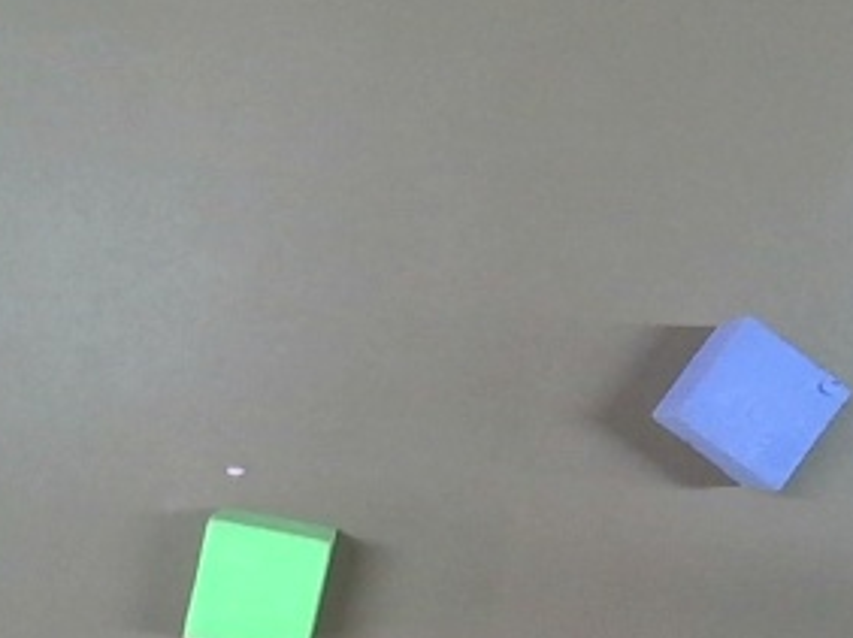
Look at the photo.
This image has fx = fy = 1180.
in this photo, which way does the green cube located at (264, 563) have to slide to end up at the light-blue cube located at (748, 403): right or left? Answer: right
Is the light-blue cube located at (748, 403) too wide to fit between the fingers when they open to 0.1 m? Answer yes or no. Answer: no
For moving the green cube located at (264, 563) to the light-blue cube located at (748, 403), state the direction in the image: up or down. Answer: up
